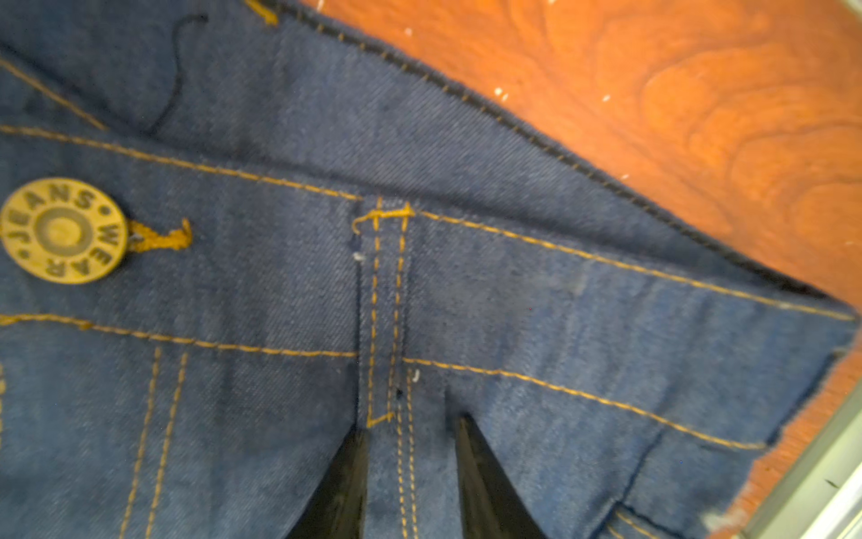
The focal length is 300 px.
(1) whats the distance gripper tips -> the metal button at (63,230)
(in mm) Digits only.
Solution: 100
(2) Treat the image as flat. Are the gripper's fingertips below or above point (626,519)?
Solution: above
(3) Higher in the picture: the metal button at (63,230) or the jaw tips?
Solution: the metal button at (63,230)
